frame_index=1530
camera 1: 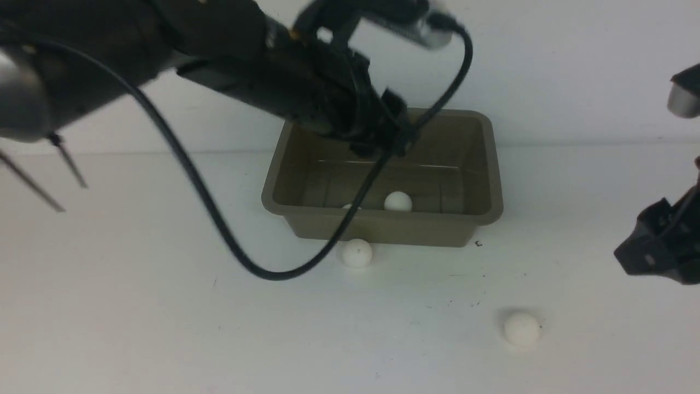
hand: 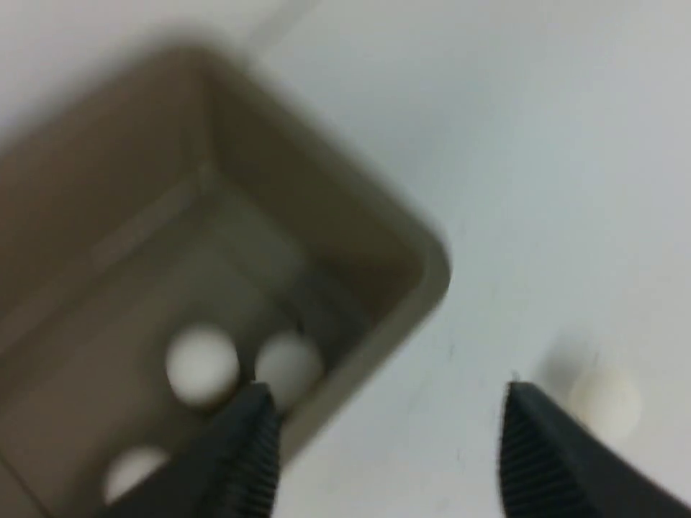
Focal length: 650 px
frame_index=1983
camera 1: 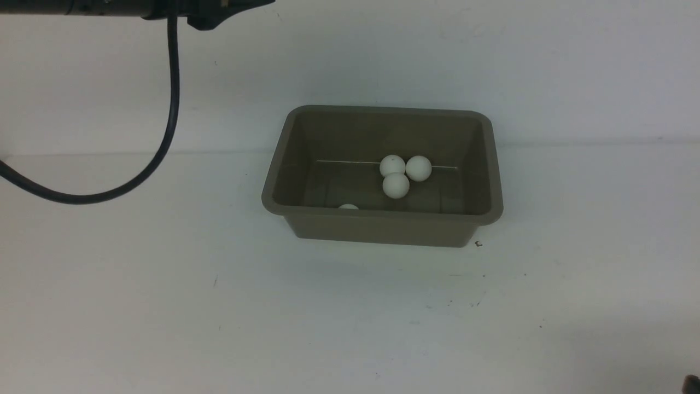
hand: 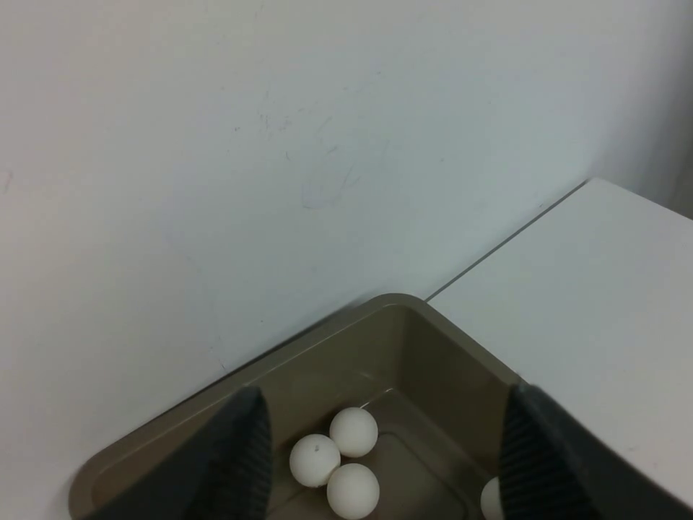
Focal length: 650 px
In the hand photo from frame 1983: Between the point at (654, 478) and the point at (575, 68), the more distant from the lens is the point at (575, 68).
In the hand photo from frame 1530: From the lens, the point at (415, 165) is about 47.7 cm away.
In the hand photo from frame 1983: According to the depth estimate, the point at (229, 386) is 49.2 cm from the camera.
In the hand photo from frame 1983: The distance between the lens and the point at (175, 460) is 8.9 cm.
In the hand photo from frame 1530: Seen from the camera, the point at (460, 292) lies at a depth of 43.6 cm.
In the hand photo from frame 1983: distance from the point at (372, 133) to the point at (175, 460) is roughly 42.0 cm
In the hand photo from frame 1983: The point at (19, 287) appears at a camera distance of 34.7 cm.
